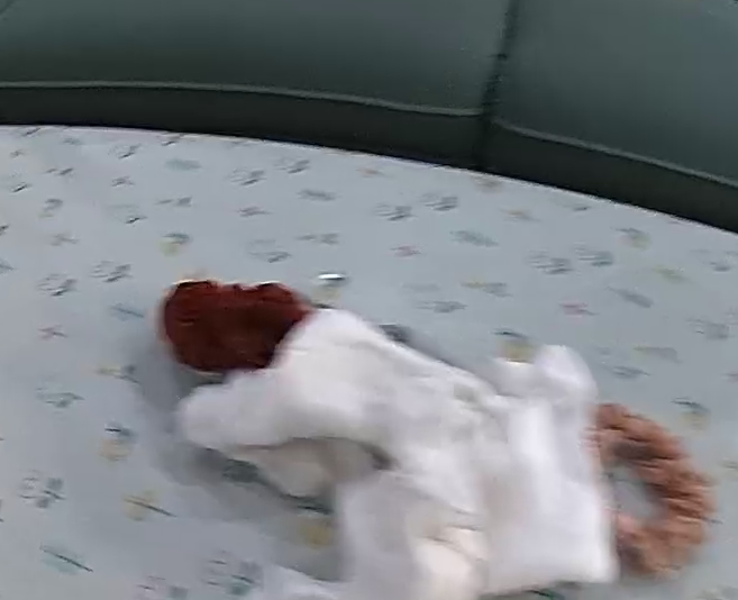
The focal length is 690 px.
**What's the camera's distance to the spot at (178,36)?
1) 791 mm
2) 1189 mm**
1

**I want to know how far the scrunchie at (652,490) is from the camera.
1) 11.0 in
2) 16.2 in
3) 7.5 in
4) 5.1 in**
1

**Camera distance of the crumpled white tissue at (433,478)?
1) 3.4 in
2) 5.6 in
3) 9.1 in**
3

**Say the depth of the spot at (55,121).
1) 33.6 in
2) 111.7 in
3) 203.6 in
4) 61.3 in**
1

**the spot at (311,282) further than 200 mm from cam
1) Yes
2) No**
1

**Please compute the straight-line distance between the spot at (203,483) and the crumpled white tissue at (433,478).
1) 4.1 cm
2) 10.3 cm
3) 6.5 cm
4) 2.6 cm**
2

